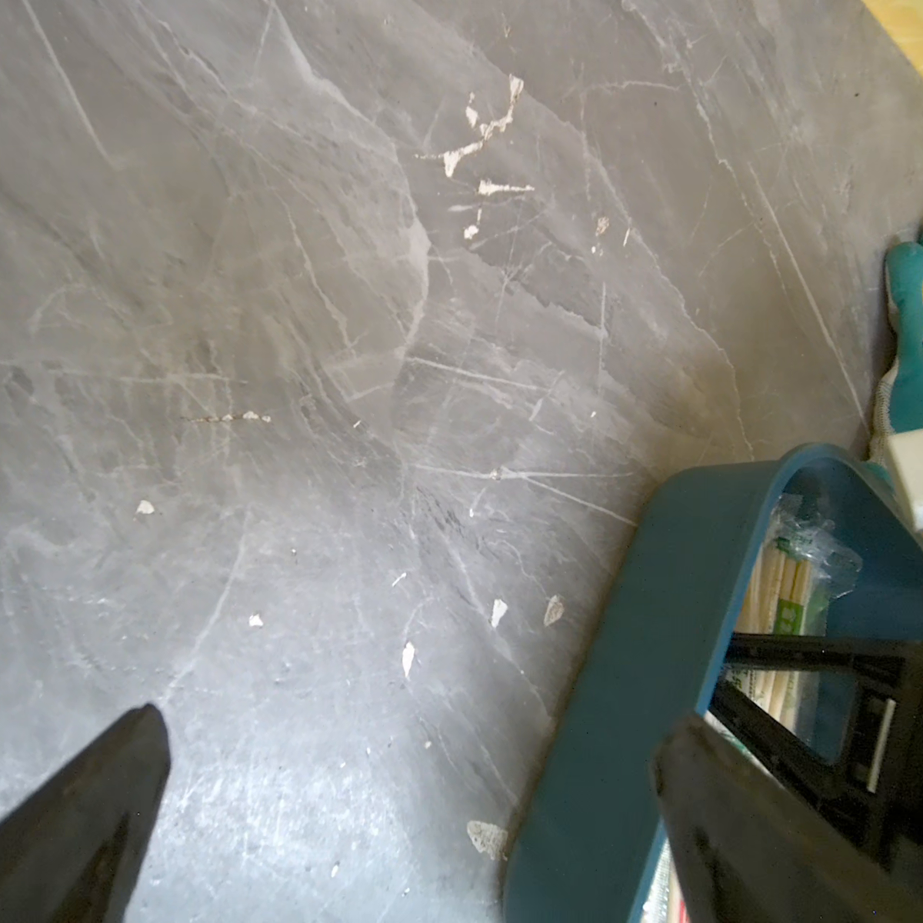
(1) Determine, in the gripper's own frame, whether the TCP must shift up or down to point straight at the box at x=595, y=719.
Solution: It's down.
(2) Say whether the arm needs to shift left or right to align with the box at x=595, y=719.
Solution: Right, I think.
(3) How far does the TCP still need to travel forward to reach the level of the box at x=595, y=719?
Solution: Looks like 7.7 cm.
